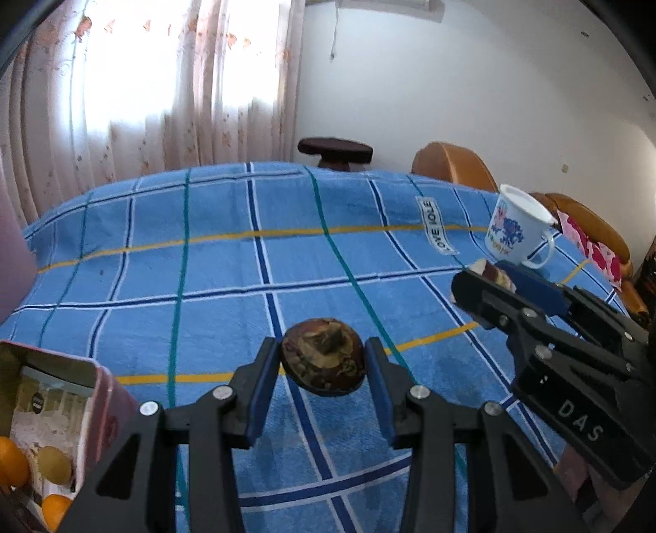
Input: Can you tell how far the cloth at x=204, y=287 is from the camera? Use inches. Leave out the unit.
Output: 7.9
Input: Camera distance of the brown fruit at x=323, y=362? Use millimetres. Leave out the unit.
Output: 102
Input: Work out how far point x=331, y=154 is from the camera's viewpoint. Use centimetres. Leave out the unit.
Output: 180.8
